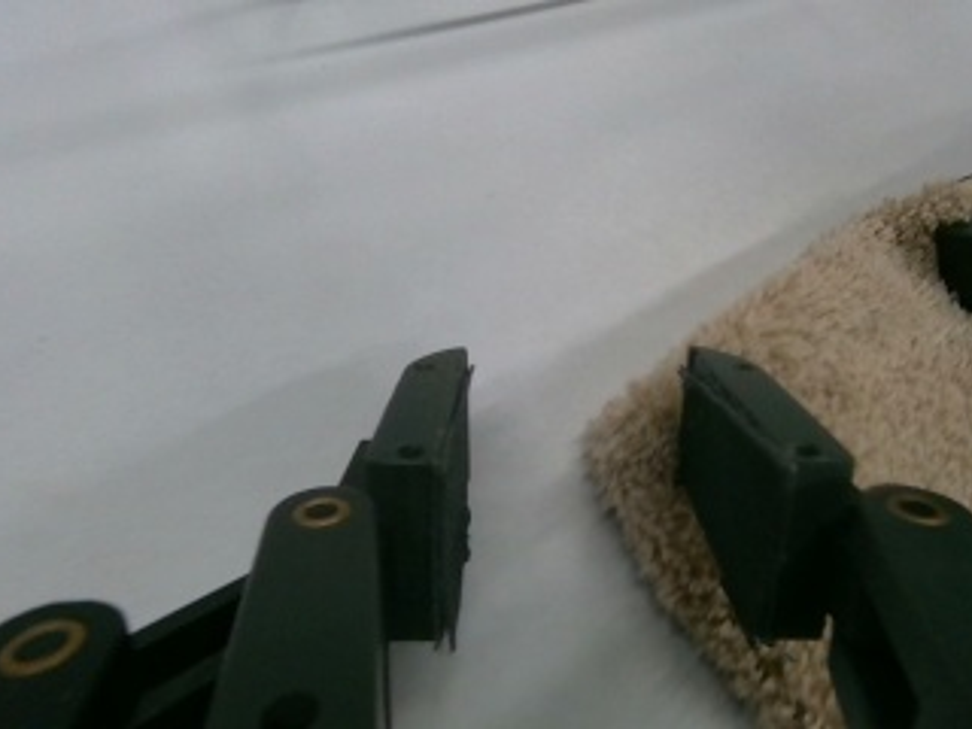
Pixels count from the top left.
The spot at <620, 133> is 0.0 cm above the table.
